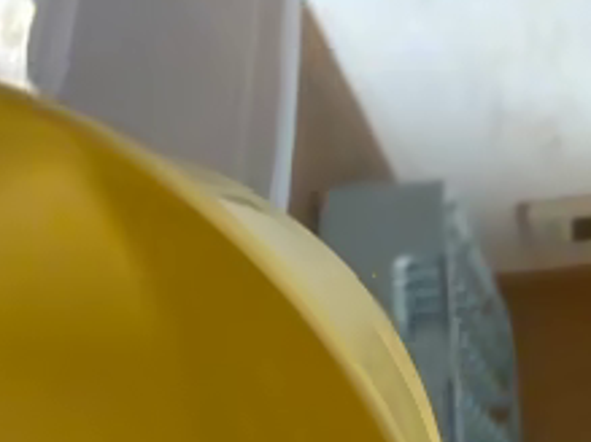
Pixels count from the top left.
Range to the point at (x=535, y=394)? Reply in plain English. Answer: That's 117.9 centimetres.
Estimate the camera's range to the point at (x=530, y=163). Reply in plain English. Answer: It's roughly 98.0 centimetres from the lens.
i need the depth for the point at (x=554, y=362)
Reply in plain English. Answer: About 118.9 centimetres.
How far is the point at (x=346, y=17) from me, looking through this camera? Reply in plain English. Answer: Close to 77.0 centimetres.
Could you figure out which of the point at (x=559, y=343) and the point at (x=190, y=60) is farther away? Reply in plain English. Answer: The point at (x=559, y=343) is further away.
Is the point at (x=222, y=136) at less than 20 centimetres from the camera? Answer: No.
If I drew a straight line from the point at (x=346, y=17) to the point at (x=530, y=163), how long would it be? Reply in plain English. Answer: The distance is about 32.5 centimetres.
